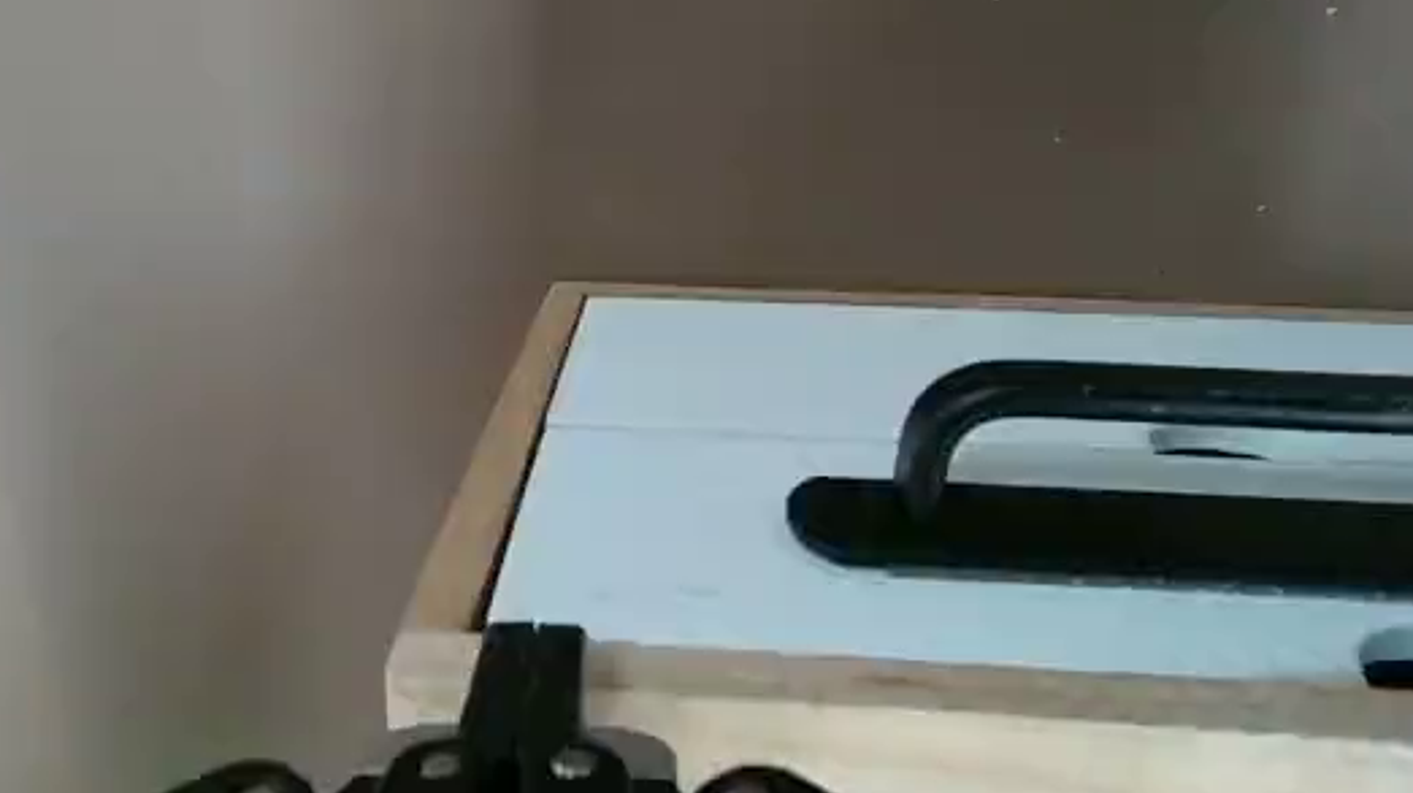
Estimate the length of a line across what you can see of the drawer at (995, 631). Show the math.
Physical span ≈ 16.1 cm
Endpoints: (409, 613), (1358, 643)
Span in the image = √((1358 - 409)² + (643 - 613)²) = 949 px
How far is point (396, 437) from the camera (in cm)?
38.0
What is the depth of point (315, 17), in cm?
33.1
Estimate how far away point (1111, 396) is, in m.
0.180
